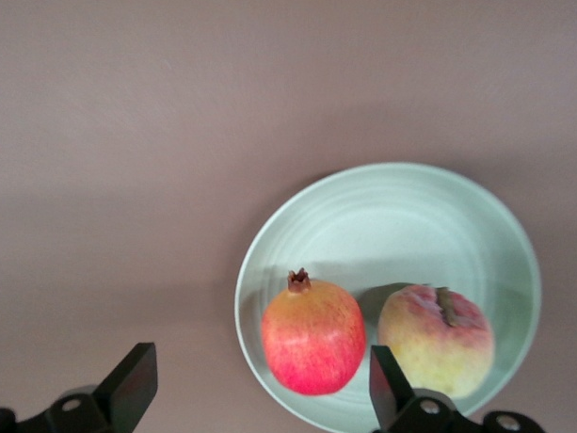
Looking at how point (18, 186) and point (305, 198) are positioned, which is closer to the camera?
point (305, 198)

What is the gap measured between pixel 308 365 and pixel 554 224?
0.735ft

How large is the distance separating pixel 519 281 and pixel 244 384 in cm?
24.3

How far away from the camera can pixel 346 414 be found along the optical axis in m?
0.305

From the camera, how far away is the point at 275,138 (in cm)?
28.1

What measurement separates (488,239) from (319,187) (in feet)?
0.458

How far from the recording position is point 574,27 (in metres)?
0.256

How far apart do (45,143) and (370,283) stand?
28.4 centimetres

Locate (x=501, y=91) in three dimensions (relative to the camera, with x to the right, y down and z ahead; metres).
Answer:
(0.157, -0.092, 0.267)

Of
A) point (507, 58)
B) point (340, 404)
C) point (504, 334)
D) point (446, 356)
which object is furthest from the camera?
point (340, 404)

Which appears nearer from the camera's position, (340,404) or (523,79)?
(523,79)

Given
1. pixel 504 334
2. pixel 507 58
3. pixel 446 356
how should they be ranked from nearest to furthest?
pixel 446 356 < pixel 507 58 < pixel 504 334

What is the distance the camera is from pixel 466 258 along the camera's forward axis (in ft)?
0.950

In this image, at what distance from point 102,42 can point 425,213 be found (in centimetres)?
27.8

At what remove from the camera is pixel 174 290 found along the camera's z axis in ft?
1.013

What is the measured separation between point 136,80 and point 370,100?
178mm

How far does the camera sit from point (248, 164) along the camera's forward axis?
286 millimetres

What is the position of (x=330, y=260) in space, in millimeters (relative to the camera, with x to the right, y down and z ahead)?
(34, 35, 294)

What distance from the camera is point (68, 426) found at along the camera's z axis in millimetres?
97

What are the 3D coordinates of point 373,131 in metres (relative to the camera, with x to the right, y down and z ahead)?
(0.064, -0.065, 0.277)

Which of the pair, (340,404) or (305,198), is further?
(340,404)

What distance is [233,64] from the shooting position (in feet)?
0.891

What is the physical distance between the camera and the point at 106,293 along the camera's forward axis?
0.312 meters
